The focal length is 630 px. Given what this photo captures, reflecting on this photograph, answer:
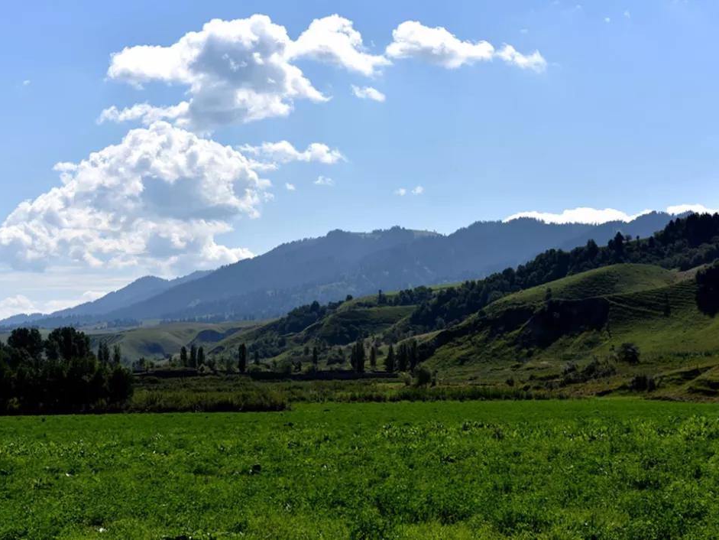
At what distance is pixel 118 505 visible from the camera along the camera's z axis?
2419cm

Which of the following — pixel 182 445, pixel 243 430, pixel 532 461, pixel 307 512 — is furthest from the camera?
pixel 243 430

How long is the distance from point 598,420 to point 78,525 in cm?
3857

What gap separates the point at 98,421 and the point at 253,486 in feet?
188

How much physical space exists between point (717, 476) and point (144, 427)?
52.5 meters

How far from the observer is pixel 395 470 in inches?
1131

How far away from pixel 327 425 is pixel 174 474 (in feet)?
83.9

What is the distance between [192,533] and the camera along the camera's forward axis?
66.1ft

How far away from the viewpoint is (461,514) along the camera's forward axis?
2169cm

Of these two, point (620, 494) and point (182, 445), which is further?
point (182, 445)

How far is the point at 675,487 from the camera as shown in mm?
23195

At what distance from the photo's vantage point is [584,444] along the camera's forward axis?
32678mm

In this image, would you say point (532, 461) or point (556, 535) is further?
point (532, 461)

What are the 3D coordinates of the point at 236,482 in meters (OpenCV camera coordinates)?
(-5.36, 9.25, 27.49)

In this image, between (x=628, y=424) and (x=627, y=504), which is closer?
(x=627, y=504)

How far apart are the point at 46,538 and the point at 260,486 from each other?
864 centimetres

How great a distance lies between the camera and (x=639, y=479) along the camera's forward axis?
24759mm

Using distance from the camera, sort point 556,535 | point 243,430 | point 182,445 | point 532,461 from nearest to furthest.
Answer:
point 556,535
point 532,461
point 182,445
point 243,430

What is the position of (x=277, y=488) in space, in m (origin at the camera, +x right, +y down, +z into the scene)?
(-3.39, 9.07, 26.21)

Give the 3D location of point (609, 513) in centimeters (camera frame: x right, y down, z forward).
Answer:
(827, 807, 2088)

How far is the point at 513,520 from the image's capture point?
20620 millimetres

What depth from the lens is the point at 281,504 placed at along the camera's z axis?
23691 mm

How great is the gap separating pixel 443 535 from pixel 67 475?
20611 millimetres
